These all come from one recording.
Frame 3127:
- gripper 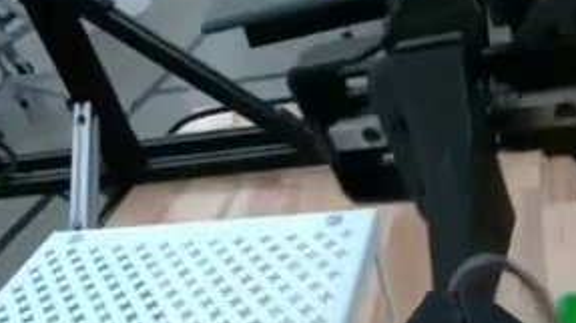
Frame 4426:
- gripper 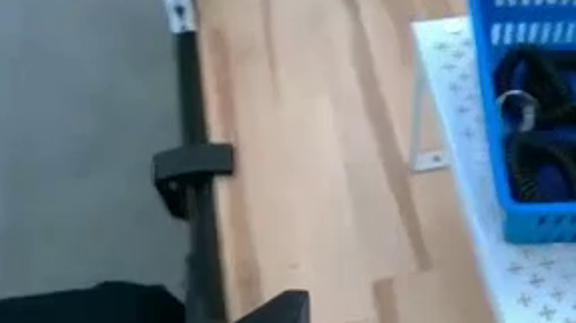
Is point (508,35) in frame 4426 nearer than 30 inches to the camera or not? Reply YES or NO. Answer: YES
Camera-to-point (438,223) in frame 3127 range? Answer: 5.7 inches
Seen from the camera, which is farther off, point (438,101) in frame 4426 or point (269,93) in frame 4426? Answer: point (269,93) in frame 4426
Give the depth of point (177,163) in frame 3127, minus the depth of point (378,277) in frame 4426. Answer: 12.7 inches
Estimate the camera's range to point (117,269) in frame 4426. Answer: 57.8 inches
